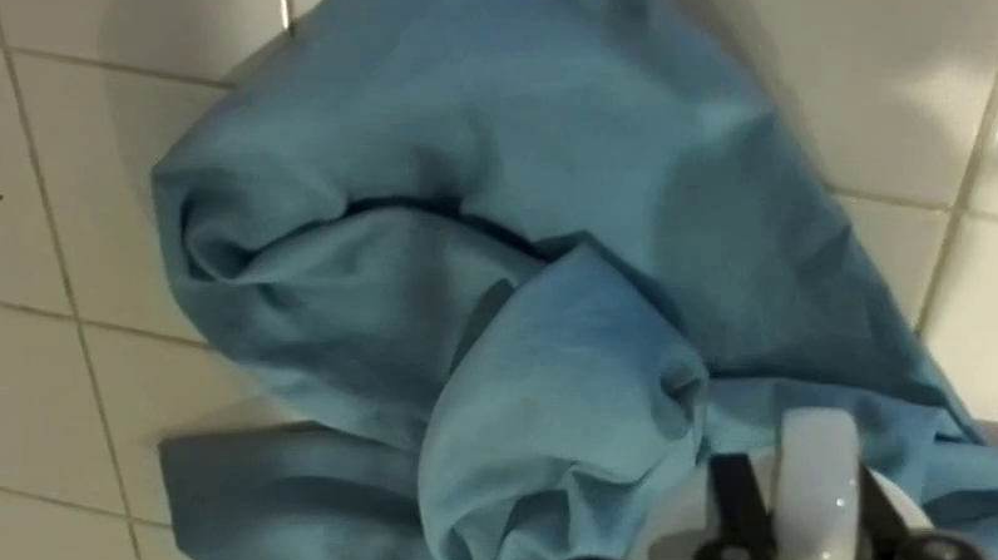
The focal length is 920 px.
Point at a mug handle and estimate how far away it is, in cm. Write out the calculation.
Pixel: (818, 508)
Edges: (773, 507), (858, 511)
Size in the image = √((858 - 773)² + (511 - 507)²) = 85 px
Real size ≈ 1.3 cm
Distance from the camera = focal length · real size / size in the image = 920 · 1.3 / 85 = 14.1 cm
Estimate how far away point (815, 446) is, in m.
0.150
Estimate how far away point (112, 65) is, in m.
0.321
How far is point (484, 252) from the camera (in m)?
0.298
